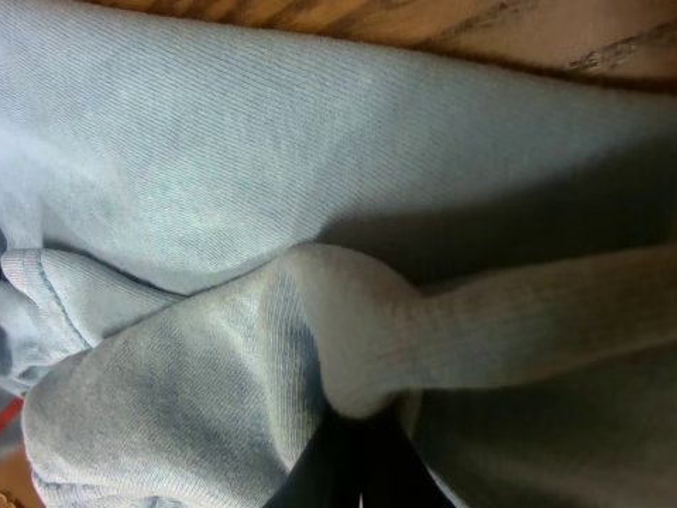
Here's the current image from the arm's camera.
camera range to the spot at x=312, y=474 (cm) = 6.1
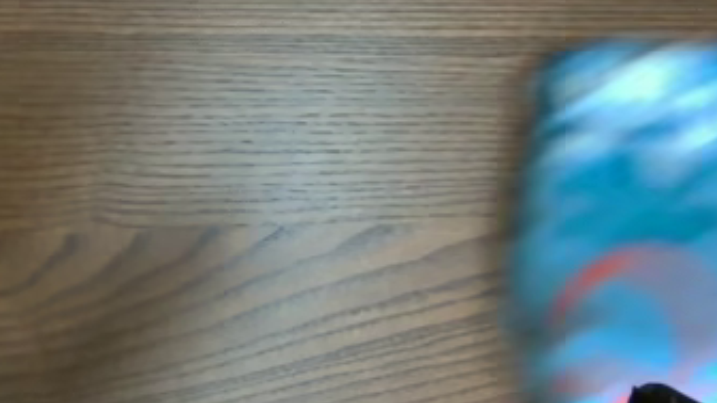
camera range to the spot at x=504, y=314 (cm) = 35.8
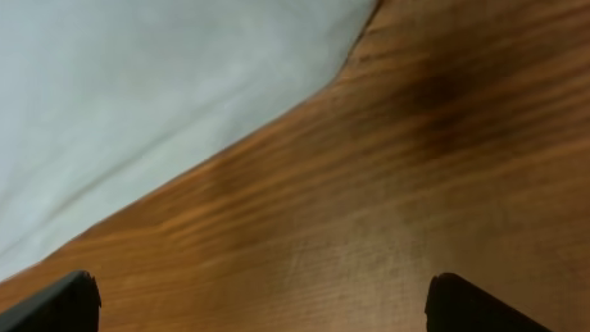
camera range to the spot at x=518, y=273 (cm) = 14.0
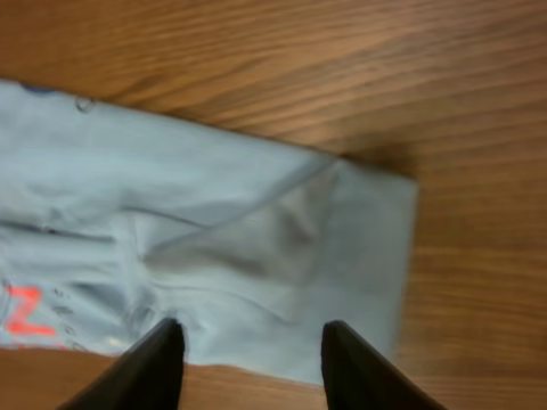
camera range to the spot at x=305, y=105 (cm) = 22.1
